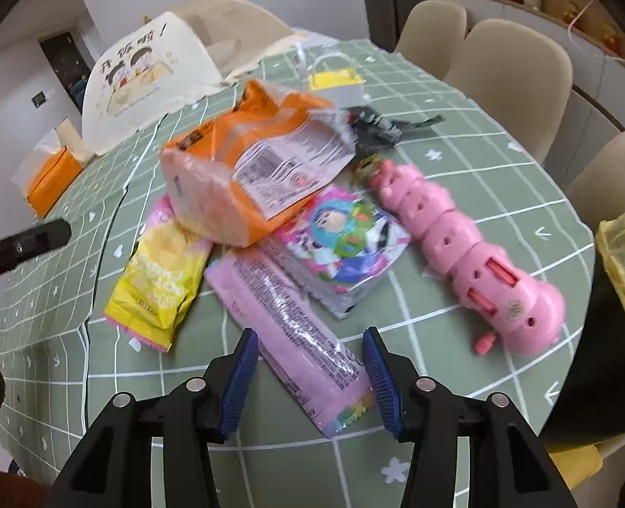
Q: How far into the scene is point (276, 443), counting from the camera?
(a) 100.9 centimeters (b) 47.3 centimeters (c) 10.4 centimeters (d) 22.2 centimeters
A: c
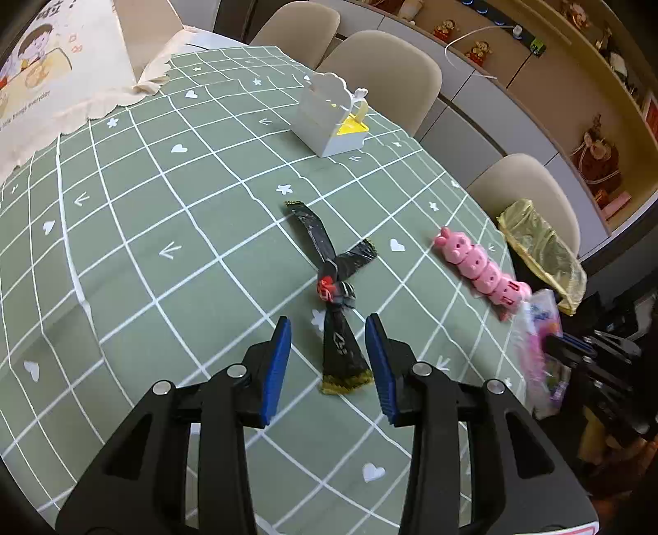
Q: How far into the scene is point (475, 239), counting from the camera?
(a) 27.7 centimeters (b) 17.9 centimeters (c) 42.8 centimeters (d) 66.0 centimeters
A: a
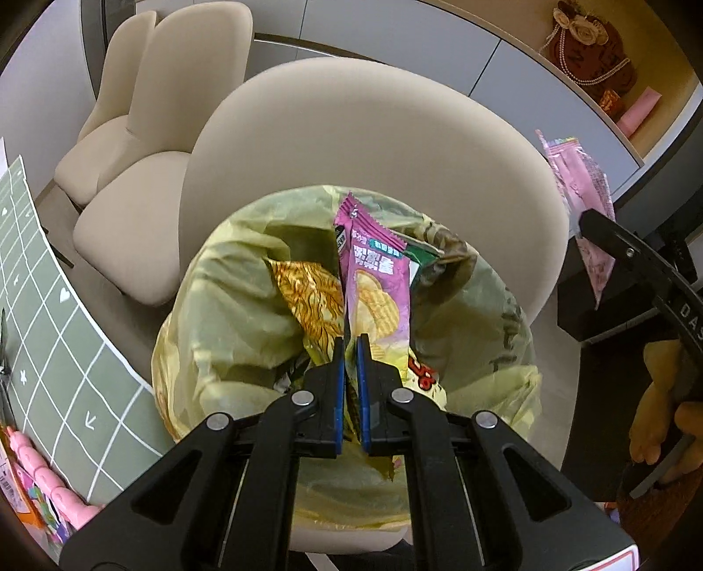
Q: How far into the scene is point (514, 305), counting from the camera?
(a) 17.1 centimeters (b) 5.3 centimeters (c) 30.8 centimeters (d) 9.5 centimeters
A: a
